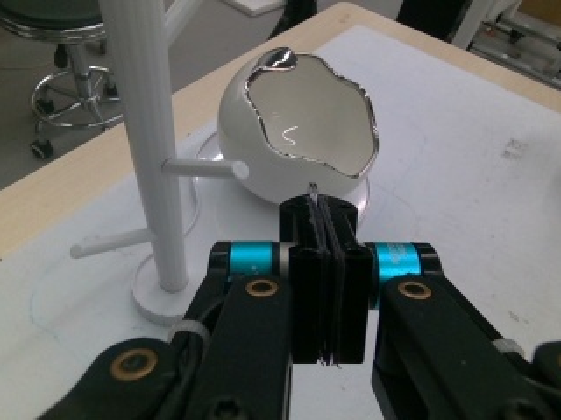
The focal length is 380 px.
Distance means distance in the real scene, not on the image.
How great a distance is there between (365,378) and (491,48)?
8.216 ft

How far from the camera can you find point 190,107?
1.455 ft

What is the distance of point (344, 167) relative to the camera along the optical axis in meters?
0.339

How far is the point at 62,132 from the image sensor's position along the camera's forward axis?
1.221 m

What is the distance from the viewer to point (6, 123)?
1233 millimetres

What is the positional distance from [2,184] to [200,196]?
3.479 feet

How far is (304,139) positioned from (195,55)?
1.528 metres

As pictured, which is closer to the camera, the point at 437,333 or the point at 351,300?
the point at 437,333

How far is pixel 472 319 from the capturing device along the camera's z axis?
0.221 ft

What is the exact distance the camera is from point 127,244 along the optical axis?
195mm

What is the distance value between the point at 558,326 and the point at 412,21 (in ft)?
6.919

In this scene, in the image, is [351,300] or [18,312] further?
[18,312]

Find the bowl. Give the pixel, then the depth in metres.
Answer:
[304,123], 0.351 metres

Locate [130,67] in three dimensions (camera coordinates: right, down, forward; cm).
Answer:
(-5.3, -5.1, 13.4)

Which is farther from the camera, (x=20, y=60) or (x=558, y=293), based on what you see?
(x=20, y=60)

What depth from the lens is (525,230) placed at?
381mm

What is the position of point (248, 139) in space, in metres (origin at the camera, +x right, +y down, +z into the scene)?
(-0.023, -0.050, 0.267)

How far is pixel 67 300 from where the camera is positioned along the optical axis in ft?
0.864
